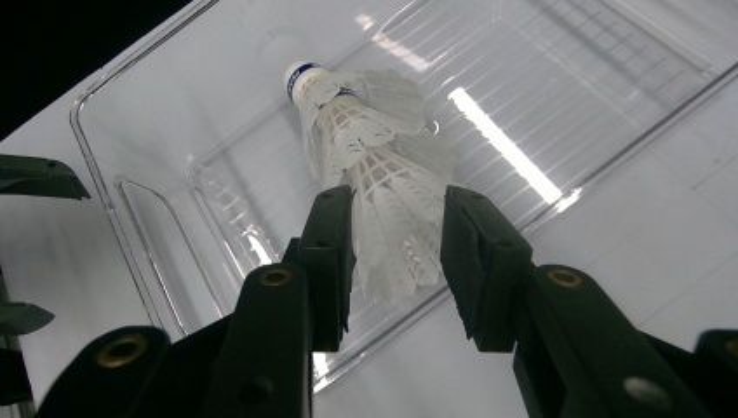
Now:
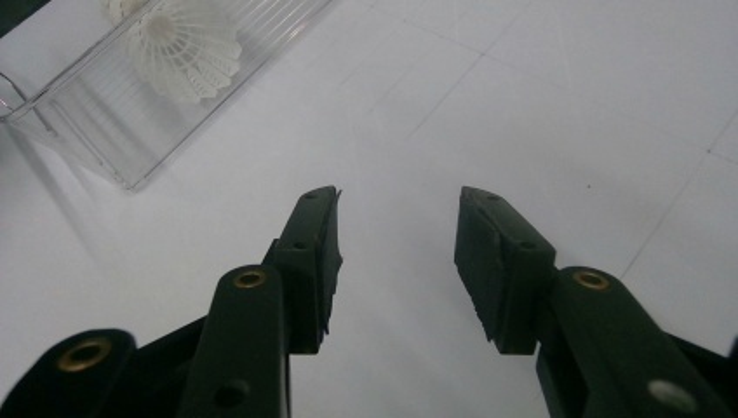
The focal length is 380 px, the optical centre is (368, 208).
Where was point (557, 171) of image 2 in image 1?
out of view
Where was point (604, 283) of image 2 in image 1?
on the gripper
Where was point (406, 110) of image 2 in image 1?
out of view
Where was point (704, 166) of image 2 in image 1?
out of view
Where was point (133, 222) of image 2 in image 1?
out of view
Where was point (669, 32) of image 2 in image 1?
out of view
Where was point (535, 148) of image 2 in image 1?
out of view
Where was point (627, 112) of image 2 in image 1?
out of view
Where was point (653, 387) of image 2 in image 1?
on the gripper
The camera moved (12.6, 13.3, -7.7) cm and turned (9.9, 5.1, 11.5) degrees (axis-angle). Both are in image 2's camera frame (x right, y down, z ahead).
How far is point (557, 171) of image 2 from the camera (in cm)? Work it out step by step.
Match in image 1: out of view, so can't triangulate
Estimated depth ≈ 18.3 cm
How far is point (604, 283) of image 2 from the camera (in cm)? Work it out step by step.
Match in image 1: it moves with the camera, so can't triangulate
Estimated depth ≈ 7.0 cm
